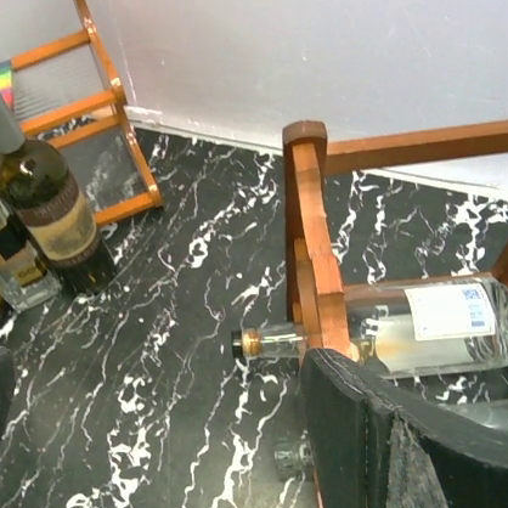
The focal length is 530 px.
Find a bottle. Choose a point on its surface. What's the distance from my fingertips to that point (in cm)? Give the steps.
Where the fingertips would meet: at (157, 358), depth ≈ 14.9 cm
Bottle: at (35, 184), depth ≈ 48.5 cm
Forward = object depth - fingertip depth = 48.5 - 14.9 = 33.6 cm
Right of the fingertips ≈ -13.0 cm
Down from the fingertips ≈ -12.1 cm
Distance = √(forward² + right² + down²) = √(33.6² + (-13.0)² + (-12.1)²) = 38.0 cm
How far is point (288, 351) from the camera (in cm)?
51.6
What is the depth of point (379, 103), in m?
0.615
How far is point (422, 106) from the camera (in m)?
0.595
